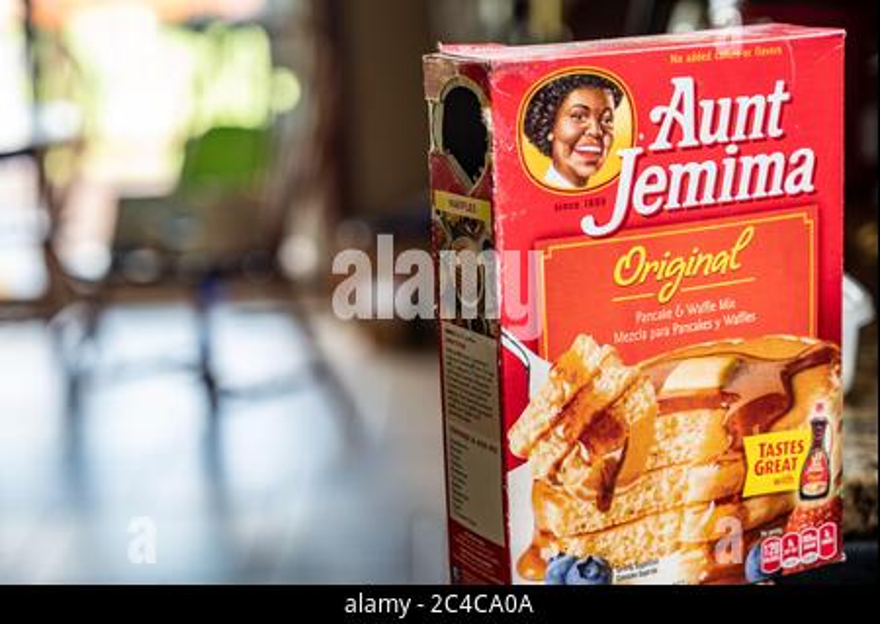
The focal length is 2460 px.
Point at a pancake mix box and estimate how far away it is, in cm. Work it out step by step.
Position in the image: (640, 306)
Endpoints: (640, 40), (640, 579)
Apparent size = 579 - 40 = 539 px
True size ≈ 23.0 cm
Depth = focal length × true size / apparent size = 2460 × 23.0 / 539 = 105.0 cm
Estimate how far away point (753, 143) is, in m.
1.06
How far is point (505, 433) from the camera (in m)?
1.03
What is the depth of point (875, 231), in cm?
140.8
